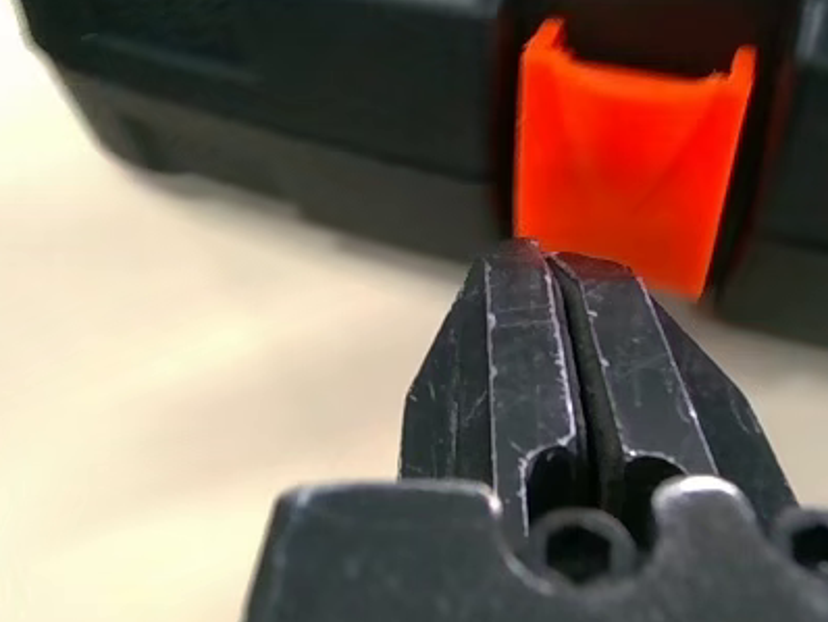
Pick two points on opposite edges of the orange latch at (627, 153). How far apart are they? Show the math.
True size ~ 2.9 cm
Edge pixels: (514, 130), (732, 175)
Apparent size = sqrt((732 - 514)**2 + (175 - 130)**2) = 223 px
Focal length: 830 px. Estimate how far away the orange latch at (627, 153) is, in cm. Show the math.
Distance = focal length * true size / apparent size = 830 * 2.9 / 223 = 10.8 cm
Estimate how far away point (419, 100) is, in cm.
11.6
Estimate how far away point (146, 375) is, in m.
0.139
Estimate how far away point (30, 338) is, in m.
0.143
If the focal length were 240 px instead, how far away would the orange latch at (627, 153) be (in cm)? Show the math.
Distance = focal length * true size / apparent size = 240 * 2.9 / 223 = 3.1 cm
